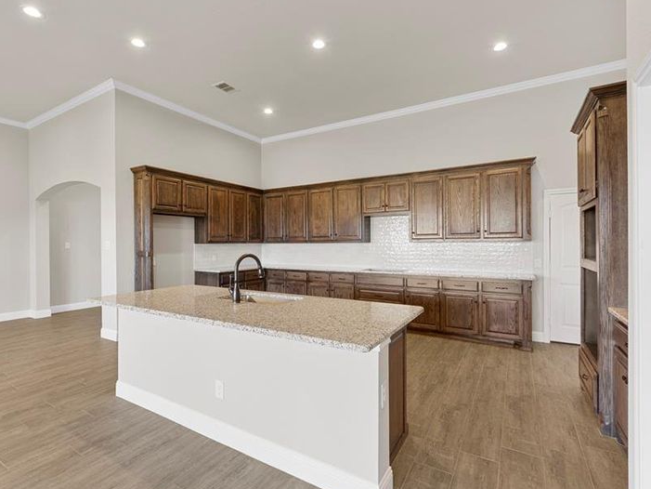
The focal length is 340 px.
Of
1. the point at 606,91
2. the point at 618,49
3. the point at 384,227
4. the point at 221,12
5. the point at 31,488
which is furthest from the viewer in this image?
the point at 384,227

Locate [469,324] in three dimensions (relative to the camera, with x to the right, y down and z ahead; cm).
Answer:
(185, 104, 449)

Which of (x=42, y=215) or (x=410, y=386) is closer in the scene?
(x=410, y=386)

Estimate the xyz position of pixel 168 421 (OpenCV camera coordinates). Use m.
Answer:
(-1.18, 1.32, 2.49)

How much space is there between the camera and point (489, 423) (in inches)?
100

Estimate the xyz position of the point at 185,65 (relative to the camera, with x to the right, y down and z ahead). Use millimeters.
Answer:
(-1685, -2137, 3962)

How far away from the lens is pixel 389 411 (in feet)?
6.43

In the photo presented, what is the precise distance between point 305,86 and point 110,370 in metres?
4.13

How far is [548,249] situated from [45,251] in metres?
7.94

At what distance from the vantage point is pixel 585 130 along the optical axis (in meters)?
2.80

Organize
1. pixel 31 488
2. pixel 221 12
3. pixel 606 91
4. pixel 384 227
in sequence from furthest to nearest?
pixel 384 227 → pixel 221 12 → pixel 606 91 → pixel 31 488

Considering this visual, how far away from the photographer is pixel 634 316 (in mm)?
1555

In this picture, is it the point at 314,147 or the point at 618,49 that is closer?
the point at 618,49

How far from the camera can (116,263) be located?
433 centimetres

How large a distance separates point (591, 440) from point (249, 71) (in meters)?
4.73

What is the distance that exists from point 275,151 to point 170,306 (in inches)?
202

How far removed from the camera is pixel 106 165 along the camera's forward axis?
14.6 ft

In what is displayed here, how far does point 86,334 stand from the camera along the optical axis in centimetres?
474

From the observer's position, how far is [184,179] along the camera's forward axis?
193 inches

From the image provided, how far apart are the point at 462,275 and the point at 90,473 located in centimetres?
428

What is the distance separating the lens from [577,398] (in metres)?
2.96

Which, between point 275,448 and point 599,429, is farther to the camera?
point 599,429

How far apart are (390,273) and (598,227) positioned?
2.80 meters
